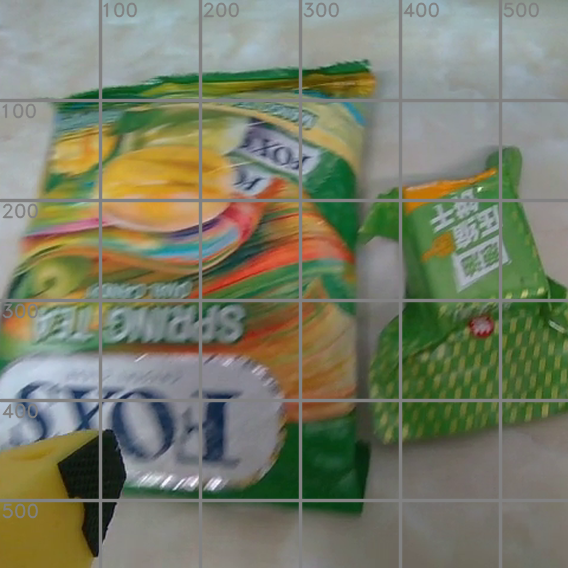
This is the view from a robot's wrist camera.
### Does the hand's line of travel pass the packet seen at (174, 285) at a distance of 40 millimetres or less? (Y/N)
N.

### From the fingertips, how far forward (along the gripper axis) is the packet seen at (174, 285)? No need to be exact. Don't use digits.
Fifty-seven millimetres.

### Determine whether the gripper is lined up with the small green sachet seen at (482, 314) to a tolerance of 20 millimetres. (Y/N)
N.

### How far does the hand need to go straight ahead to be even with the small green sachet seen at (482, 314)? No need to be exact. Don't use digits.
Forty-three millimetres.

